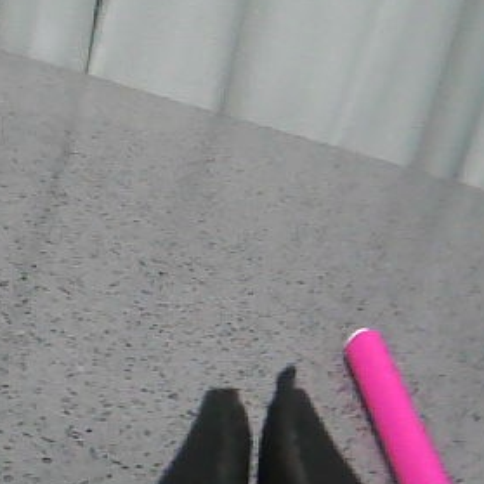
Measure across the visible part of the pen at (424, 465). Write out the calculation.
True span ≈ 1.5 cm
Opposite edges: (398, 478), (439, 459)
Span in the image = sqrt((439 - 398)^2 + (478 - 459)^2) = 45 px
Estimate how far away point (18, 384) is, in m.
0.272
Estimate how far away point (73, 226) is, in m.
0.391
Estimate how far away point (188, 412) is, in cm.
28.6
